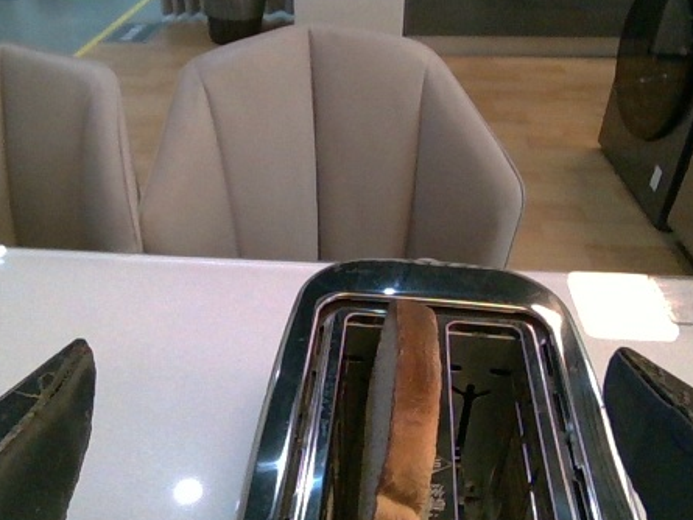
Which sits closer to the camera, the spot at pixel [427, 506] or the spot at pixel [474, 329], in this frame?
The spot at pixel [427, 506].

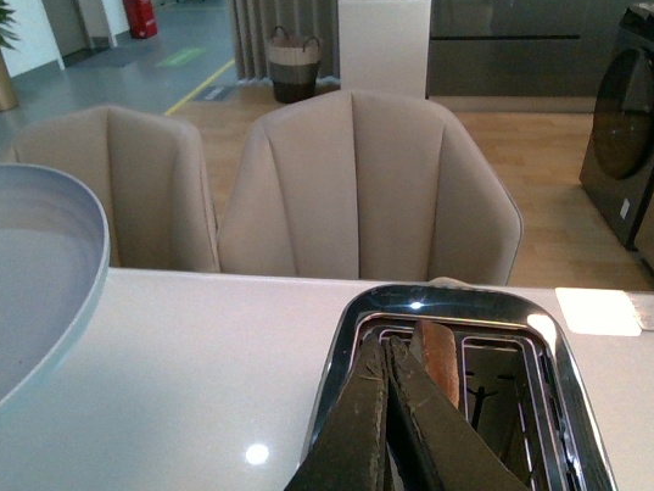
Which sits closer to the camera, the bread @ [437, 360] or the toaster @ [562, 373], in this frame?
The bread.

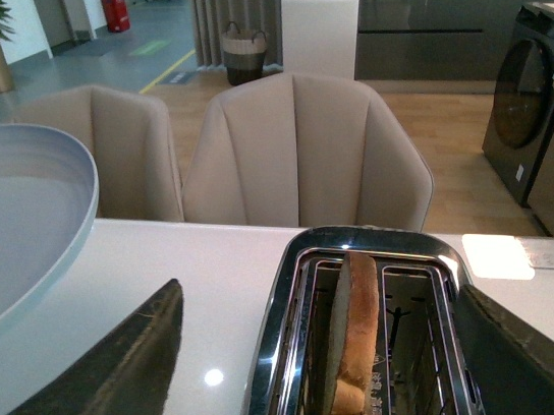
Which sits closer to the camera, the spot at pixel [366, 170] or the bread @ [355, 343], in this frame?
The bread @ [355, 343].

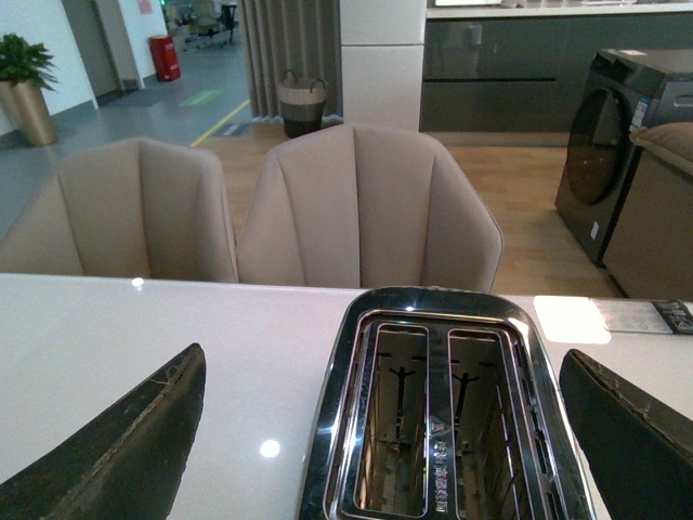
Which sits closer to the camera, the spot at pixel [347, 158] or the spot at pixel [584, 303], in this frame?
The spot at pixel [584, 303].

